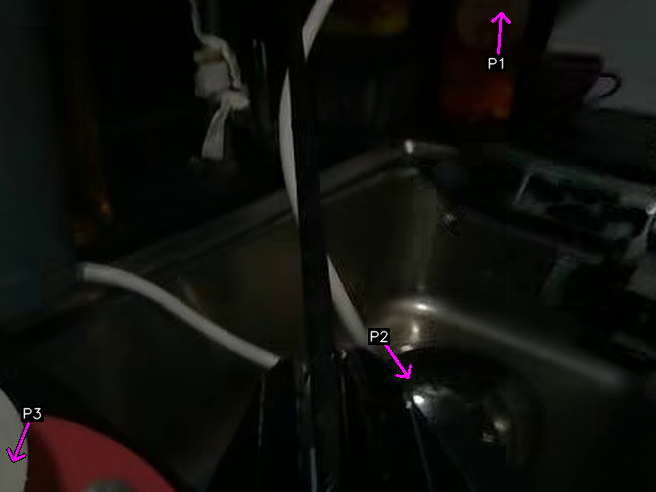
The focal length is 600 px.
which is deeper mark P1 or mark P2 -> Mark P1.
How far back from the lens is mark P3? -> 168 millimeters.
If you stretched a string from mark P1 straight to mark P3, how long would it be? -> 670 millimeters.
